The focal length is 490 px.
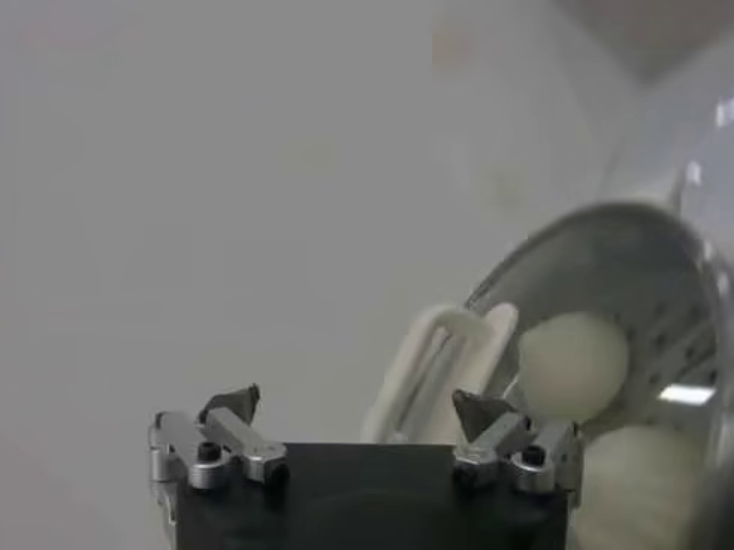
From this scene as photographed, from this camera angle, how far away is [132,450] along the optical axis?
553 millimetres

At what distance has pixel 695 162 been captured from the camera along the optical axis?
65.1 centimetres

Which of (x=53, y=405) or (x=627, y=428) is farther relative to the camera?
(x=53, y=405)

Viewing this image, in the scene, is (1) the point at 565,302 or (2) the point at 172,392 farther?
(2) the point at 172,392

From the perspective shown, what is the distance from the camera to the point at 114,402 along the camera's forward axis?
55.4 cm

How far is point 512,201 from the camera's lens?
2.337 ft

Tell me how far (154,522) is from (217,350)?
0.207 meters

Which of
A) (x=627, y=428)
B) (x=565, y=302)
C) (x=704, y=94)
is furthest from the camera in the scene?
(x=704, y=94)

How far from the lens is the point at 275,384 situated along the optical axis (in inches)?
23.86

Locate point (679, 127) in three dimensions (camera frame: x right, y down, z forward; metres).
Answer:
(0.450, -0.212, 0.732)

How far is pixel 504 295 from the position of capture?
1.312ft

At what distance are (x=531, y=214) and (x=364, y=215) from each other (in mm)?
245

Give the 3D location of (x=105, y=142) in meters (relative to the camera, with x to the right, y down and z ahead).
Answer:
(-0.324, -0.164, 0.589)

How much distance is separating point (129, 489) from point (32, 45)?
21.65 inches

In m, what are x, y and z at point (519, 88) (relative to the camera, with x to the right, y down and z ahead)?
(0.224, -0.275, 0.739)

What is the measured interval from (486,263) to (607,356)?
363mm

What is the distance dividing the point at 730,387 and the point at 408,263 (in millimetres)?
478

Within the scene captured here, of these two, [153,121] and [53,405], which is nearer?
[53,405]

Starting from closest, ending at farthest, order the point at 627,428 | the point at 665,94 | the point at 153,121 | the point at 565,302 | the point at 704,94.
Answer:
the point at 627,428, the point at 565,302, the point at 153,121, the point at 704,94, the point at 665,94

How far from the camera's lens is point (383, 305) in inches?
25.73

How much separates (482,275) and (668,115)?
40.6cm

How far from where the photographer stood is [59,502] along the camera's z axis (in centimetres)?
52.5

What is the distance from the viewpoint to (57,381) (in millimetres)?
540
